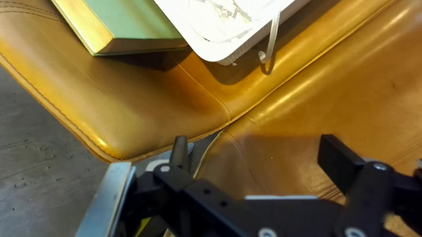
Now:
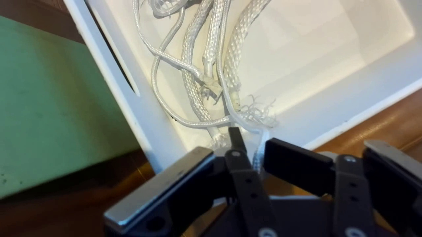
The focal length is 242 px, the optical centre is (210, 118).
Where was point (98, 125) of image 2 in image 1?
[148, 26]
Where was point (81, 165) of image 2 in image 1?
[144, 39]
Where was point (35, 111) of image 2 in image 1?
[119, 14]
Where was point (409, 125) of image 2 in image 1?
out of view
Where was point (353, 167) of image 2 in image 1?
on the gripper
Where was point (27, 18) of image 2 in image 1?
out of view
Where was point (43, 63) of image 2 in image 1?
out of view
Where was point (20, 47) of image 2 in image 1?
out of view
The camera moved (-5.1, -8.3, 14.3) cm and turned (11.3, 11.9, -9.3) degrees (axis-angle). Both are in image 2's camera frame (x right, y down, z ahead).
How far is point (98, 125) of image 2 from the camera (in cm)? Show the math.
Same point in image 1: (148, 26)
Lens distortion: small
Without the rotation = (148, 26) rotated by (-11.3, -11.9, 9.3) degrees = (109, 60)
Disparity in y = 60 - 125 = -65 px
Pixels from centre = 60 - 118 = -58 px
Depth = (focal length · move down - pixels from centre · move ahead) / disparity = (242 · (-8.3) - (-58) · 14.3) / (-65) = (-2008.6 - (-829.4)) / (-65) = -1179.2 / (-65) = 18.1 cm
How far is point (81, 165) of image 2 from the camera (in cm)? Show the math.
Same point in image 1: (144, 39)
Lens distortion: small
Without the rotation = (144, 39) rotated by (-11.3, -11.9, 9.3) degrees = (102, 71)
Disparity in y = 71 - 165 = -94 px
Pixels from centre = 71 - 118 = -47 px
Depth = (focal length · move down - pixels from centre · move ahead) / disparity = (242 · (-8.3) - (-47) · 14.3) / (-94) = (-2008.6 - (-672.1)) / (-94) = -1336.5 / (-94) = 14.2 cm
